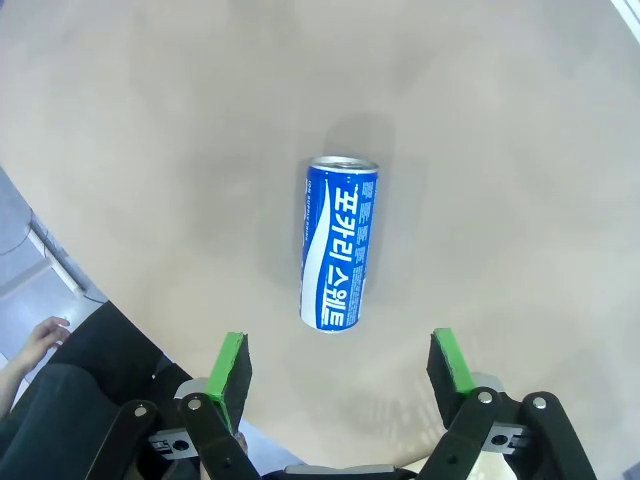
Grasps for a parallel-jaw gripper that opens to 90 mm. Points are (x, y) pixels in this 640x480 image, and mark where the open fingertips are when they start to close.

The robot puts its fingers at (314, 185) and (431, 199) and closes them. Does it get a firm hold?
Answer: No

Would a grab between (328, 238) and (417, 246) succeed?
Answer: No

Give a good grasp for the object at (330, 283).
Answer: [[294, 238], [383, 248]]

